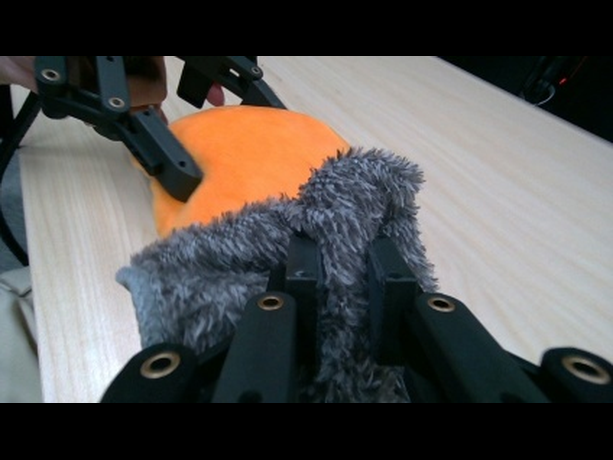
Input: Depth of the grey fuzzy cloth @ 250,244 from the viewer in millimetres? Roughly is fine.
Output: 90
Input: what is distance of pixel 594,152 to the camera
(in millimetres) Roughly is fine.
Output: 379
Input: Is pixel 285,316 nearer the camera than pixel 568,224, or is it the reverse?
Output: pixel 285,316
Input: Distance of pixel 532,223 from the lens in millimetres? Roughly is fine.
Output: 278
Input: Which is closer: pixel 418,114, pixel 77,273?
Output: pixel 77,273
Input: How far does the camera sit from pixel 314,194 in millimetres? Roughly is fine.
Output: 91
